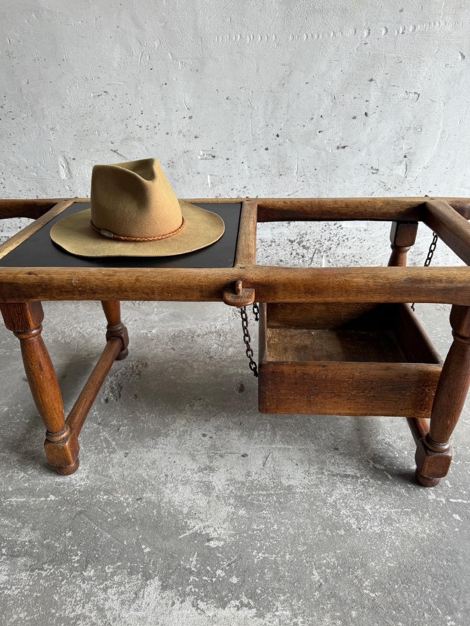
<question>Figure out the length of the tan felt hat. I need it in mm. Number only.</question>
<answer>319</answer>
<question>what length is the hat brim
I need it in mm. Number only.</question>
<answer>337</answer>
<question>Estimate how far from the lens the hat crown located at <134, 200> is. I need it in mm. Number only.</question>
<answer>1185</answer>
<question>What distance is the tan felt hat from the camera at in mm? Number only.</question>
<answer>1186</answer>
